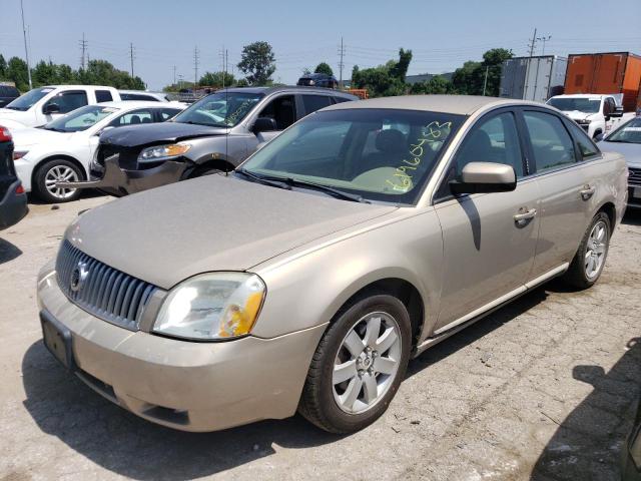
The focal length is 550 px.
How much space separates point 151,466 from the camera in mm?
2555

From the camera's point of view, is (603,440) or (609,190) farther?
(609,190)

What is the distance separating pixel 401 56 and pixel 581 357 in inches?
2836

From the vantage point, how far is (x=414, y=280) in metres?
2.90

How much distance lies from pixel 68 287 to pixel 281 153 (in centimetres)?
175

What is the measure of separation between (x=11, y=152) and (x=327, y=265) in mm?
4077

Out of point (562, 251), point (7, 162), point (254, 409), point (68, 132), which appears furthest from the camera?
point (68, 132)

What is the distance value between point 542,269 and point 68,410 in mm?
3291

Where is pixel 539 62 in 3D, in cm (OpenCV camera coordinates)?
(910, -740, 2298)

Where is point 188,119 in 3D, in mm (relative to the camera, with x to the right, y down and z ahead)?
(-1808, -1657, 7586)

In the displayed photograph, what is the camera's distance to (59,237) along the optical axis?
6.32 meters

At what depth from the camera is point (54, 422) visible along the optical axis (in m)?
2.86

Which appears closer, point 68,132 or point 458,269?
point 458,269

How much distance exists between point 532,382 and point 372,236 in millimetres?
1547

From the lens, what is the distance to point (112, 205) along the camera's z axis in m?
3.36

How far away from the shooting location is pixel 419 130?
11.4 ft

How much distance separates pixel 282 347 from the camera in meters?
2.36

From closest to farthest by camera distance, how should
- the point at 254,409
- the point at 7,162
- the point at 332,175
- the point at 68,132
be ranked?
1. the point at 254,409
2. the point at 332,175
3. the point at 7,162
4. the point at 68,132

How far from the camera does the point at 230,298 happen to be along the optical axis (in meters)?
2.31

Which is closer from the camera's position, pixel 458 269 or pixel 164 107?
pixel 458 269

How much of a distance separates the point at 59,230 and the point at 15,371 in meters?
3.66

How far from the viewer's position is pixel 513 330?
4.17m

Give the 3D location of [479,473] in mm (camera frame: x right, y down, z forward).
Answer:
(746, 1095, 2598)
